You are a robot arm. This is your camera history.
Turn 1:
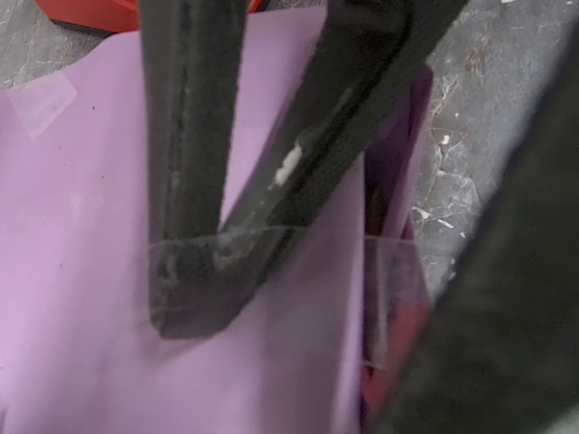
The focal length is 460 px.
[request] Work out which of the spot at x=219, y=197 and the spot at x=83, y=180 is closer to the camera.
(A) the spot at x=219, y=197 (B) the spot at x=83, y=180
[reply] A
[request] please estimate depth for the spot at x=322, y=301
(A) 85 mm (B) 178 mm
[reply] A
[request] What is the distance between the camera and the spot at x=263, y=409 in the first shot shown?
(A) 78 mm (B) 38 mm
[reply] A
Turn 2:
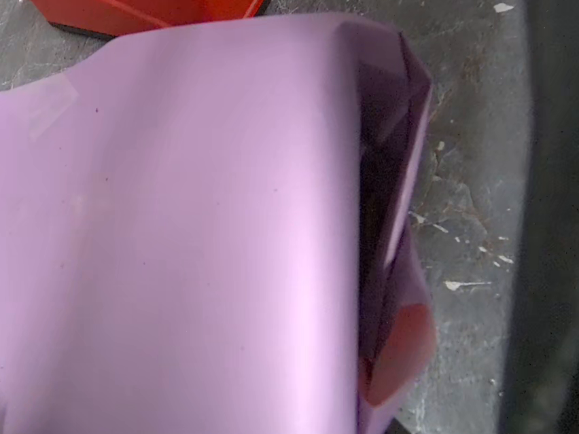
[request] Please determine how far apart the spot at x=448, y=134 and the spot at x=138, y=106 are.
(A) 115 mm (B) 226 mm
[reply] A
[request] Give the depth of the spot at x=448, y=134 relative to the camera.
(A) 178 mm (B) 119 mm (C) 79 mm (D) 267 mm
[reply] A
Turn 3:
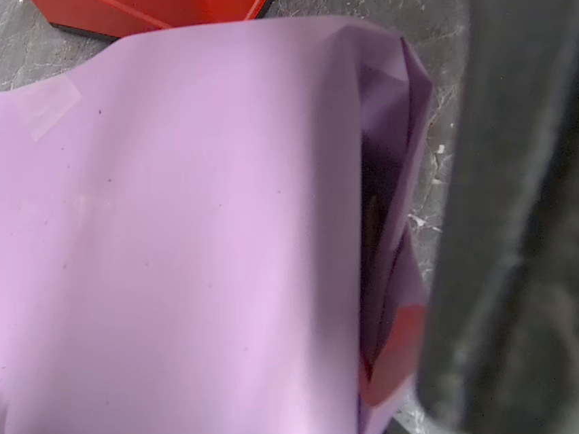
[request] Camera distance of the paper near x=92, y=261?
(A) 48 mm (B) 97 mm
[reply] B
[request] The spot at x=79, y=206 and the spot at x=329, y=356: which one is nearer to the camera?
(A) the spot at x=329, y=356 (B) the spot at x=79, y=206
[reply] A
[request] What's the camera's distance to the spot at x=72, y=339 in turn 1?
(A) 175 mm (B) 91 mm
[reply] B
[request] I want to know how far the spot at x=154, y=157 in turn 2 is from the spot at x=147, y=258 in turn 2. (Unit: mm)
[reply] 23 mm
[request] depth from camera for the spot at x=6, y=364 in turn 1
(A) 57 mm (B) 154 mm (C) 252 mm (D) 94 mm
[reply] D
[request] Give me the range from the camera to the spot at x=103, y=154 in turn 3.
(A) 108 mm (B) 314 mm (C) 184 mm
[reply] A
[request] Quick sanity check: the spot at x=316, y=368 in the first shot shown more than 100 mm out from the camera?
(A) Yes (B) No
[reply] B
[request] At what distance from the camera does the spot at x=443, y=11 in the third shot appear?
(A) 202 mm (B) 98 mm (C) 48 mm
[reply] A
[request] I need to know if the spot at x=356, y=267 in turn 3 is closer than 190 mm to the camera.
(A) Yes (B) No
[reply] A
